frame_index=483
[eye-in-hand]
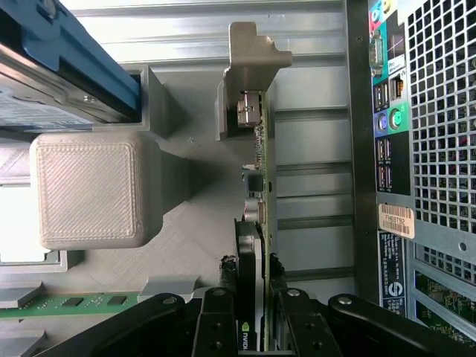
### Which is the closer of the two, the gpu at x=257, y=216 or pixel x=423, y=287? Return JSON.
{"estimate": "gpu at x=257, y=216"}

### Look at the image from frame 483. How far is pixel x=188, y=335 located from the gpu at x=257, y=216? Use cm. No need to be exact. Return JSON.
{"estimate_cm": 7}

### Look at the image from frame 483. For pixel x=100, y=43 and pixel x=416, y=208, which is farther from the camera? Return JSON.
{"estimate": "pixel x=100, y=43"}

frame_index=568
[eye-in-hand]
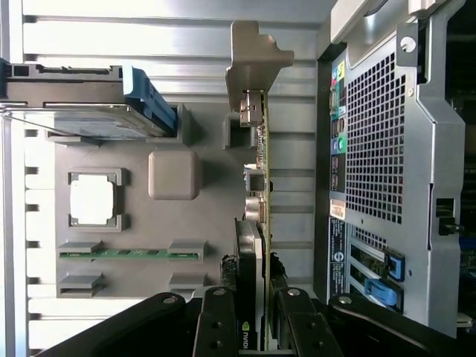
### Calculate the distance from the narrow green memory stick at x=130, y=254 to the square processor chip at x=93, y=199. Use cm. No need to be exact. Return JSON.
{"estimate_cm": 7}

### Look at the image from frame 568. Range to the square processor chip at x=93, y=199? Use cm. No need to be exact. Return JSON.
{"estimate_cm": 29}

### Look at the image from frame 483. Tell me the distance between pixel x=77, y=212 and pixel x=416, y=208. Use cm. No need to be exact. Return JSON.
{"estimate_cm": 17}

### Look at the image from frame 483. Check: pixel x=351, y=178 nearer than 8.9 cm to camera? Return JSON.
{"estimate": false}

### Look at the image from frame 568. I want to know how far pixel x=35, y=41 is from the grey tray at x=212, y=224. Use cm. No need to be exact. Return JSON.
{"estimate_cm": 27}

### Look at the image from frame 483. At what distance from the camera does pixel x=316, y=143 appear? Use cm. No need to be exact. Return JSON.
{"estimate_cm": 22}

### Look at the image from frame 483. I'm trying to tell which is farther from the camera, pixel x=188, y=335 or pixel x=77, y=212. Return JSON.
{"estimate": "pixel x=188, y=335"}

